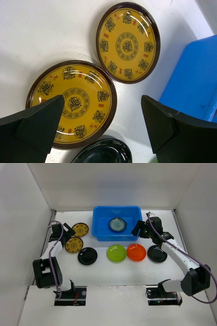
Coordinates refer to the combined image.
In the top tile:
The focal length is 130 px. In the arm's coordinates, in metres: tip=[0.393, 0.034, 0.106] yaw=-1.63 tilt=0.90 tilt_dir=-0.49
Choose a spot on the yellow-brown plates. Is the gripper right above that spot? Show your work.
Yellow-brown plates: pixel (72, 104)
Spot straight below the gripper: (80, 88)
Error right in the picture ≈ -0.014 m
Error up in the picture ≈ -0.026 m
Picture right, in the arm's axes = (cos(yaw), sin(yaw)) = (cos(-1.63), sin(-1.63)) = (-0.059, -0.998)
Picture up, in the arm's axes = (-sin(yaw), cos(yaw)) = (0.998, -0.059)
Move = error right × picture right + error up × picture up = -0.014 × (-0.059, -0.998) + (-0.026) × (0.998, -0.059) = (-0.025, 0.016) m
Goal = tip + move = (0.393, 0.034) + (-0.025, 0.016) = (0.368, 0.050) m
Distance to move = √((-0.025)² + 0.016²) = 0.030 m
Lined up (within 0.02 m)? 0.030 ≥ 0.02, so no
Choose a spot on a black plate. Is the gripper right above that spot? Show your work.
Black plate: pixel (101, 153)
Spot straight below the gripper: (80, 88)
Error right in the picture ≈ 0.040 m
Error up in the picture ≈ -0.135 m
Picture right, in the arm's axes = (cos(yaw), sin(yaw)) = (cos(-1.63), sin(-1.63)) = (-0.059, -0.998)
Picture up, in the arm's axes = (-sin(yaw), cos(yaw)) = (0.998, -0.059)
Move = error right × picture right + error up × picture up = 0.040 × (-0.059, -0.998) + (-0.135) × (0.998, -0.059) = (-0.137, -0.032) m
Goal = tip + move = (0.393, 0.034) + (-0.137, -0.032) = (0.256, 0.002) m
Distance to move = √((-0.137)² + (-0.032)²) = 0.141 m
Lined up (within 0.02 m)? 0.141 ≥ 0.02, so no
